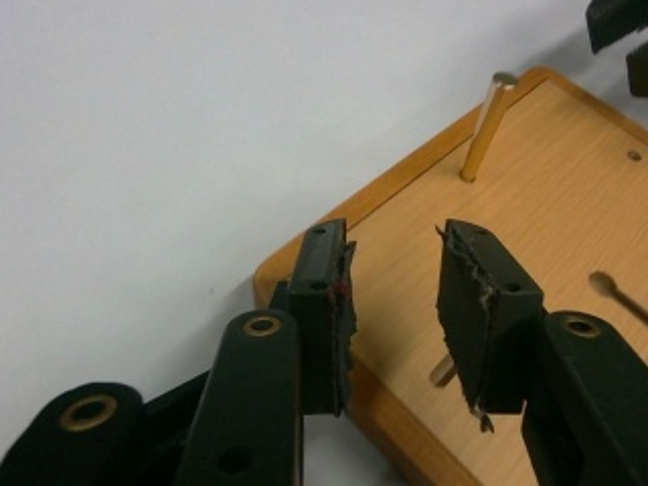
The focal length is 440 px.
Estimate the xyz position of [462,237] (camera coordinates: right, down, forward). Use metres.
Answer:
(0.029, -0.001, 0.091)

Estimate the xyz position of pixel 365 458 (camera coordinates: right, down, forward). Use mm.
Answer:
(12, 62, 126)

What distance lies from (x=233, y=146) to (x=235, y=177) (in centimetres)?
1.6

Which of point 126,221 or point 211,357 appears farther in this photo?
point 126,221

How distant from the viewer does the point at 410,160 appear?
16.1 cm

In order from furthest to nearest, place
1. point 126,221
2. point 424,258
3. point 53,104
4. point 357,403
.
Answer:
point 53,104 > point 126,221 > point 424,258 > point 357,403

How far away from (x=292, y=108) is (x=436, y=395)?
138 millimetres

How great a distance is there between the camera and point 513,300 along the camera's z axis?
0.232ft

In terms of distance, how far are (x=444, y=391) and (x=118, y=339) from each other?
0.100 metres

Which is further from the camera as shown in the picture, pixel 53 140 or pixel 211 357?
pixel 53 140

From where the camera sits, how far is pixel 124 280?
0.495 ft

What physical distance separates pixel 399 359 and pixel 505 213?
2.65 inches

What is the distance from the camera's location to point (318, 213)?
17.0 cm

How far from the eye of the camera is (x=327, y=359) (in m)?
0.078

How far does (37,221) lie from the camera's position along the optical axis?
161 mm

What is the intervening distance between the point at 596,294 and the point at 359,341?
8.0 cm

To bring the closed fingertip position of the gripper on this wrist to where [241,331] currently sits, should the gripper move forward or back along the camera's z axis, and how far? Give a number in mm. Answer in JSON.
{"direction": "back", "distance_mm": 42}

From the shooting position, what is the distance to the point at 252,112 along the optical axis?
19.6 centimetres

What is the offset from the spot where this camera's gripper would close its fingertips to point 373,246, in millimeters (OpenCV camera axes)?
(-2, -7, 27)

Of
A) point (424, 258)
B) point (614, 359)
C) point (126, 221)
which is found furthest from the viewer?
point (126, 221)

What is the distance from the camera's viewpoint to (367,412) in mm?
113

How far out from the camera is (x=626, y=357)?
6.0 cm

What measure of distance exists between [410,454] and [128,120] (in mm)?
167

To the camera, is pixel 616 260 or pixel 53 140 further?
pixel 53 140

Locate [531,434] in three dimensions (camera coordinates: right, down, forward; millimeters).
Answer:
(35, 32, 72)

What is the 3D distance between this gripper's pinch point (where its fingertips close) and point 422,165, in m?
0.062

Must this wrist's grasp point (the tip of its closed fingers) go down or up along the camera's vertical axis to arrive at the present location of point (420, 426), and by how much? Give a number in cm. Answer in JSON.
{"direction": "down", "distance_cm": 4.0}
